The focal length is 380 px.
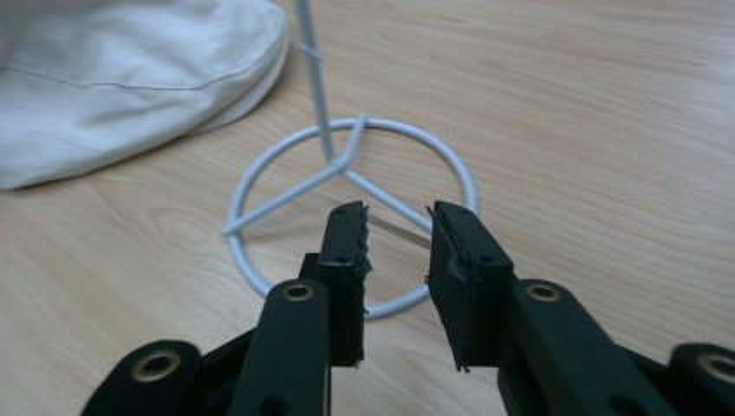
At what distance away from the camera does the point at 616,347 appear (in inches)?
2.24

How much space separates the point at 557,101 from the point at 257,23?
0.701 ft

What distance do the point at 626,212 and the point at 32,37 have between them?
0.381 m

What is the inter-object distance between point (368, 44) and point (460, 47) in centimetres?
7.5

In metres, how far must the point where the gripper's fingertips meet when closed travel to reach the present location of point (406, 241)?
0.079

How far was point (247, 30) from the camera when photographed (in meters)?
0.262

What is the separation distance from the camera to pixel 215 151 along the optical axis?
0.244 metres

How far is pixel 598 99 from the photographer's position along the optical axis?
246 mm

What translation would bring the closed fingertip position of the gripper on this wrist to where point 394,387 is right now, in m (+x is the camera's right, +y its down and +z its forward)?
(0.002, 0.063, 0.036)

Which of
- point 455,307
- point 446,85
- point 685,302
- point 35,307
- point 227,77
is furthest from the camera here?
point 446,85

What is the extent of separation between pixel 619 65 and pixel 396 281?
0.767ft

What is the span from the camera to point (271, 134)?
0.819ft

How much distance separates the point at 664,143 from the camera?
0.714 ft

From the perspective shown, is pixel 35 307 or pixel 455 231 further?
pixel 35 307

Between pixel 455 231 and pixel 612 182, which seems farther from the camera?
pixel 612 182

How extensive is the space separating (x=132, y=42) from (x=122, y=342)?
19.8 cm

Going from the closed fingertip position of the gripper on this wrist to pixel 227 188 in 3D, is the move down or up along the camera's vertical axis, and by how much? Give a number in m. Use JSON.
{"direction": "up", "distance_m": 0.021}

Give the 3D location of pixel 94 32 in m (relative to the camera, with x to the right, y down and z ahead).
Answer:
(-0.189, -0.123, 0.260)

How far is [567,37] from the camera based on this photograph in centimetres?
29.4

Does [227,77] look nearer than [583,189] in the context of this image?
No

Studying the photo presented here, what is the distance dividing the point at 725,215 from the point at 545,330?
194 mm

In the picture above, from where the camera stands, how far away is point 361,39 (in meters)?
0.317

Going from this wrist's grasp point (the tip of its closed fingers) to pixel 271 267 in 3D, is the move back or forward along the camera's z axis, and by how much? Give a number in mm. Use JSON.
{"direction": "forward", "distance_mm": 75}

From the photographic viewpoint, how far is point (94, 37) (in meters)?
0.260

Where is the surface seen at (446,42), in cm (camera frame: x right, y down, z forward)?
(6.5, -13.5, 30.3)

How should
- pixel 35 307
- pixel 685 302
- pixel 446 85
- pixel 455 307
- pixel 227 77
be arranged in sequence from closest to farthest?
pixel 455 307 < pixel 685 302 < pixel 35 307 < pixel 227 77 < pixel 446 85

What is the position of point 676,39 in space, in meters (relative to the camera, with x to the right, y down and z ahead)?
(0.234, -0.128, 0.281)
